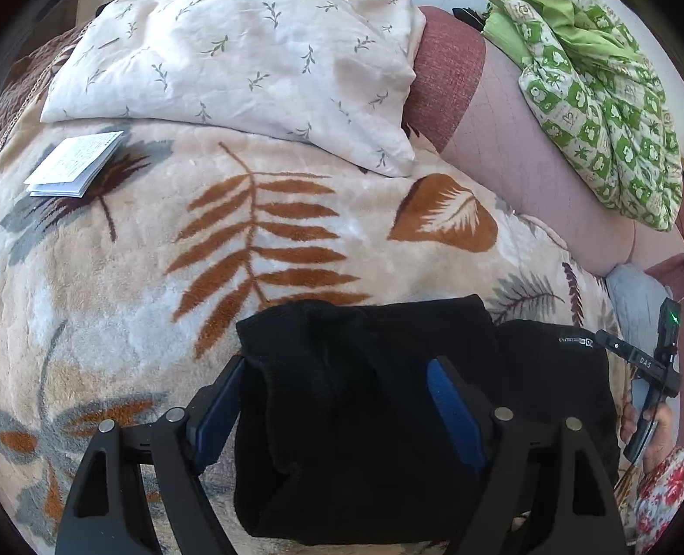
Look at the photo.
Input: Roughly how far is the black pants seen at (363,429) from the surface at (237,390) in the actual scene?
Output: 5.8 cm
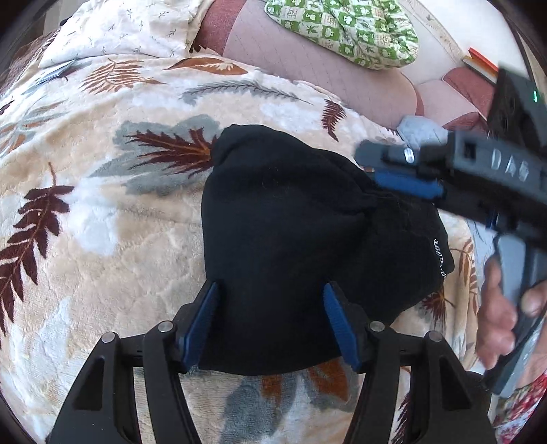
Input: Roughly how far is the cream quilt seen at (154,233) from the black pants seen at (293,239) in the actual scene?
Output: 8.8 cm
